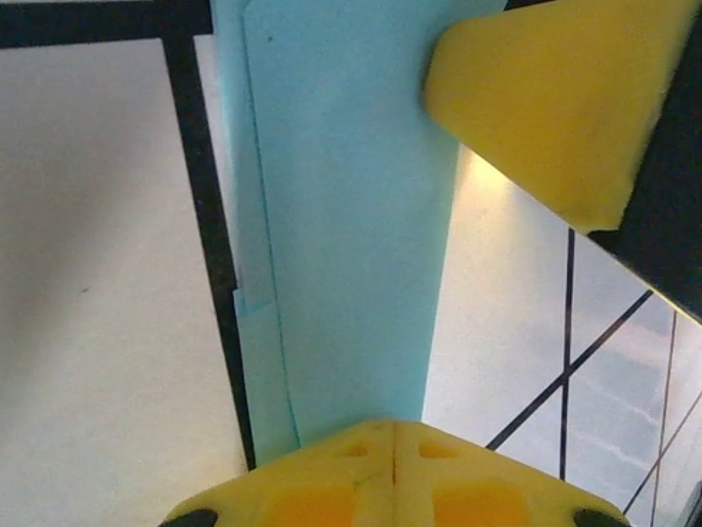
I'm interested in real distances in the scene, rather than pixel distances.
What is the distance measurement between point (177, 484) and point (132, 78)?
0.171 feet

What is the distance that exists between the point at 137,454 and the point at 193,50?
0.163 ft

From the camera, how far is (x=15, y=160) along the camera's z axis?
0.185 ft

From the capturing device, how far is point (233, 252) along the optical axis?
7.6cm

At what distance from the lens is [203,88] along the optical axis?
0.223ft

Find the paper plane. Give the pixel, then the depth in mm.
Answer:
[355, 181], 88 mm

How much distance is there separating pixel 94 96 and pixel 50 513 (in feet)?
0.15

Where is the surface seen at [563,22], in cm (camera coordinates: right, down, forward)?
(2.9, -3.3, 7.4)

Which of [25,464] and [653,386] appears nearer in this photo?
[25,464]

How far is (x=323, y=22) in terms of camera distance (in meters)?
0.08

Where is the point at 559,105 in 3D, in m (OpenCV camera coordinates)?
(0.028, -0.021, 0.075)

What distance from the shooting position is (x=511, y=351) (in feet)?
0.45

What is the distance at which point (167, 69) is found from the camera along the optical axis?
0.212ft

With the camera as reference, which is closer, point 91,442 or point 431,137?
point 91,442

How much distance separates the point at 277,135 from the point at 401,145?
0.03 metres

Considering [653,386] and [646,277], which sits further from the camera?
[653,386]

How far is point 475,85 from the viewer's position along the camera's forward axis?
85mm

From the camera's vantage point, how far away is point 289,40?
0.07m
